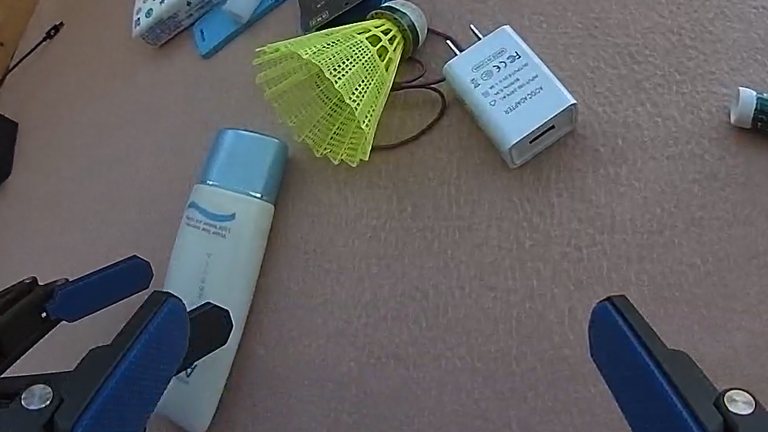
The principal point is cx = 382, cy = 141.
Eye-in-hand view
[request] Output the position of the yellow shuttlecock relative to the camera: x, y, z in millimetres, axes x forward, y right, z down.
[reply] (177, -18, -27)
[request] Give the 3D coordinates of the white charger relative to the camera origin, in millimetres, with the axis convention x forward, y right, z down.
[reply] (171, 46, -24)
